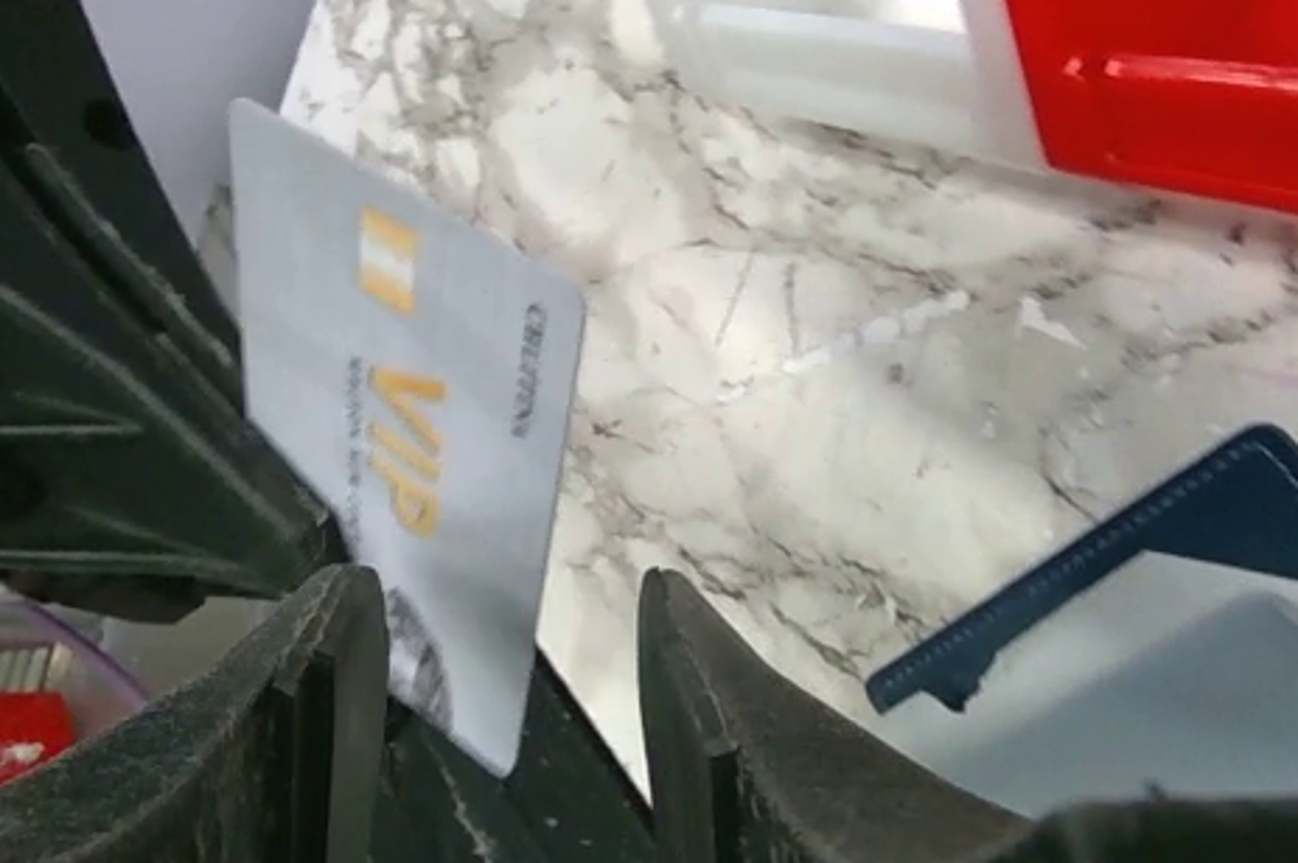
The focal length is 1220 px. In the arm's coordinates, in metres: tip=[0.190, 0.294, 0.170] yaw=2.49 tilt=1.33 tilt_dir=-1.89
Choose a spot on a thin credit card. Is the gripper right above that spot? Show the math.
Thin credit card: at (407, 323)
Where the gripper would land: (1101, 654)
Error right in the picture ≈ 0.008 m, ignoring height (the point only appears left of the landing spot because of the viewpoint)
Error up in the picture ≈ 0.027 m
Picture right, in the arm's axes = (cos(yaw), sin(yaw)) = (cos(2.49), sin(2.49)) = (-0.795, 0.606)
Picture up, in the arm's axes = (-sin(yaw), cos(yaw)) = (-0.606, -0.795)
Move = error right × picture right + error up × picture up = 0.008 × (-0.795, 0.606) + 0.027 × (-0.606, -0.795) = (-0.023, -0.017) m
New position = tip + move = (0.190, 0.294) + (-0.023, -0.017) = (0.167, 0.277) m
Length of the move = √((-0.023)² + (-0.017)²) = 0.029 m
Lined up (within 0.02 m)? 0.029 ≥ 0.02, so no
